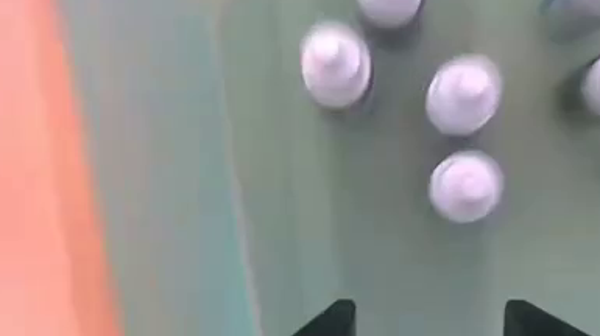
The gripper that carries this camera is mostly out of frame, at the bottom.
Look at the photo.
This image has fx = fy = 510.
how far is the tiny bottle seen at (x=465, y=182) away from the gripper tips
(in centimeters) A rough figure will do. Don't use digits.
four centimetres
